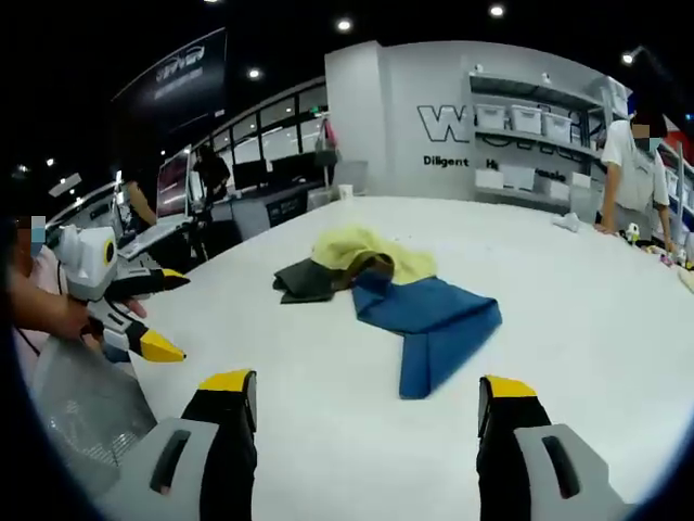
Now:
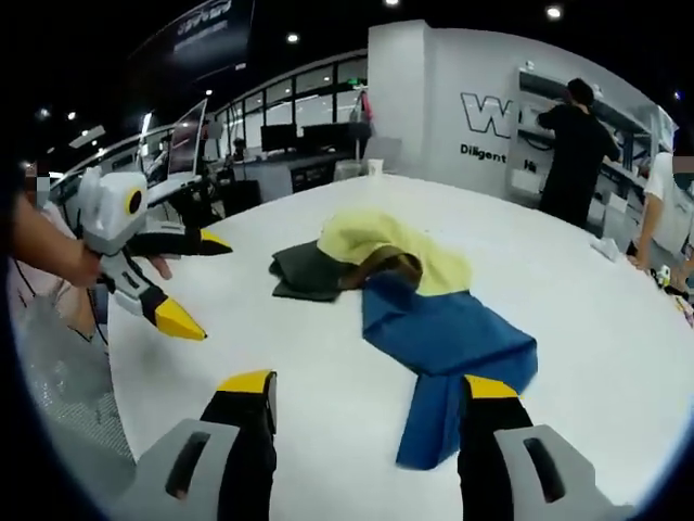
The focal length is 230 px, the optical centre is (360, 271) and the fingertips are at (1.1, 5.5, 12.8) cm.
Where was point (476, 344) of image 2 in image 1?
[446, 310]
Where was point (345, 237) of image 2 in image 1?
[332, 249]
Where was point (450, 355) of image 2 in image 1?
[426, 320]
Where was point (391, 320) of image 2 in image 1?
[376, 304]
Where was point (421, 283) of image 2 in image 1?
[395, 275]
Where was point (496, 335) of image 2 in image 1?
[461, 302]
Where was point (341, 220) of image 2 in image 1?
[327, 237]
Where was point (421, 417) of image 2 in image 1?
[411, 362]
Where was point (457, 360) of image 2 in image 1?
[431, 322]
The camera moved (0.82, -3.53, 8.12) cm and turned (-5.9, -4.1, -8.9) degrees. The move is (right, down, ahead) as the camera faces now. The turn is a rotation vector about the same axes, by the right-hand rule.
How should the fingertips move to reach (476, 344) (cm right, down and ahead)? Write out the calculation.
In image 1: (446, 310)
Lens distortion: too large to triangulate
Depth by eye ≈ 20.8 cm
Right of the camera ≈ 12.1 cm
Down from the camera ≈ 7.5 cm
Offset = (right, down, depth) - fingertips = (12.1, 7.5, 20.8) - (1.1, 5.5, 12.8) = (11.0, 2.0, 8.0) cm
If I closed now, would that point be between the fingertips? no
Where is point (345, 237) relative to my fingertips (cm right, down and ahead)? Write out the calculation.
In image 1: (332, 249)
Lens distortion: small
With the camera's turn undone = (332, 249) rotated by (5.9, 4.1, 8.9) degrees = (354, 222)
Shift in y = 222 - 237 = -15 px
Pixels from centre = 222 - 271 = -49 px
Depth = (focal length × move down - pixels from centre × move ahead) / shift = (230 × (-3.53) - (-49) × 8.12) / (-15) = (-811.9 - (-397.88)) / (-15) = -414.02 / (-15) = 27.6 cm
Right of the camera = (x - centre x) × depth / focal length = (345 - 360) × 27.6 / 230 = -1.8 cm
Down from the camera = (y - centre y) × depth / focal length = (237 - 271) × 27.6 / 230 = -4.1 cm
Offset = (right, down, depth) - fingertips = (-1.8, -4.1, 27.6) - (1.1, 5.5, 12.8) = (-2.9, -9.6, 14.8) cm
If I closed now, would that point be between the fingertips? no
